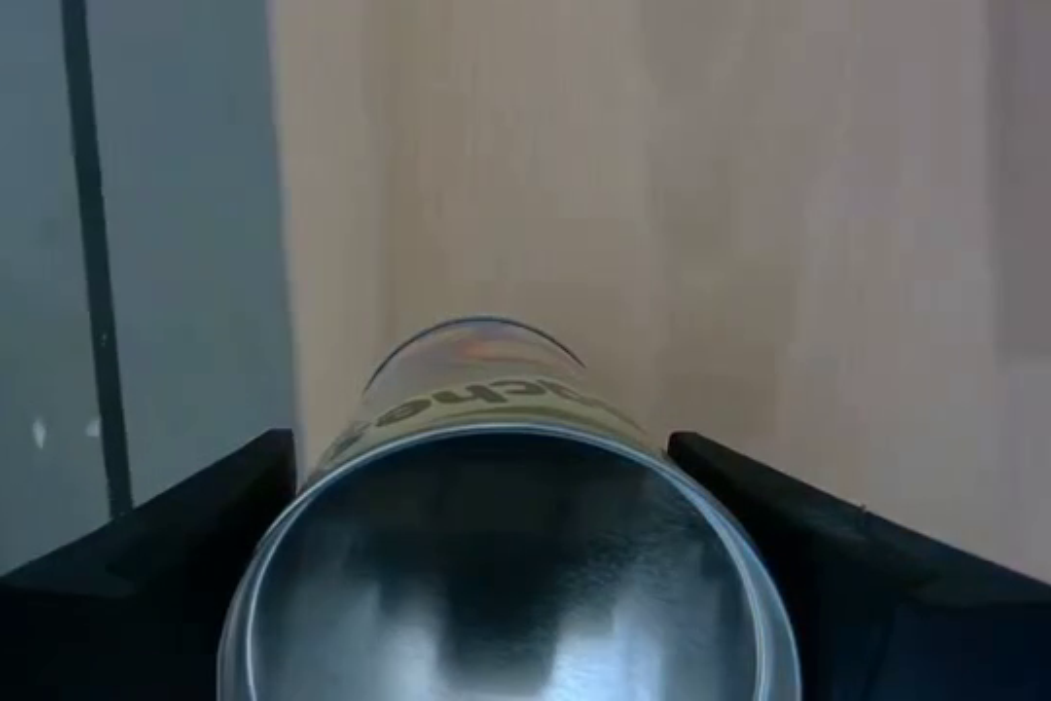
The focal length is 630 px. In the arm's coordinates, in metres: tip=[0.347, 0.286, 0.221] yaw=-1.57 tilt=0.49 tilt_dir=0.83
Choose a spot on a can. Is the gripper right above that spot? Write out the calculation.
Can: pixel (499, 561)
Spot straight below the gripper: (494, 466)
Gap right in the picture ~ 0.009 m
Gap up in the picture ~ -0.006 m
Picture right, in the arm's axes = (cos(yaw), sin(yaw)) = (cos(-1.57), sin(-1.57)) = (0.001, -1.000)
Picture up, in the arm's axes = (-sin(yaw), cos(yaw)) = (1.000, 0.001)
Move = gap right * picture right + gap up * picture up = 0.009 * (0.001, -1.000) + (-0.006) * (1.000, 0.001) = (-0.006, -0.009) m
New position = tip + move = (0.347, 0.286) + (-0.006, -0.009) = (0.341, 0.277) m
Distance to move = sqrt((-0.006)**2 + (-0.009)**2) = 0.011 m
Lined up (within 0.02 m)? 0.011 < 0.02, so yes
